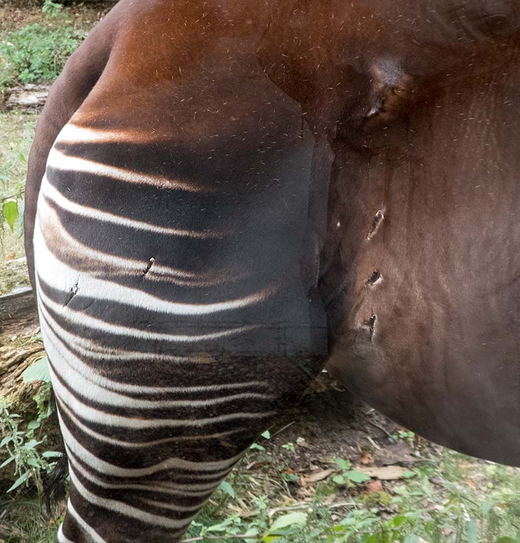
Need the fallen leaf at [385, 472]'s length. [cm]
10.4cm.
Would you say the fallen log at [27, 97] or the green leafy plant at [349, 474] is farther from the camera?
The fallen log.
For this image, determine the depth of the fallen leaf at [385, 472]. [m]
2.125m.
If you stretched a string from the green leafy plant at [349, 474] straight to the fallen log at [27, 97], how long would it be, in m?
1.652m.
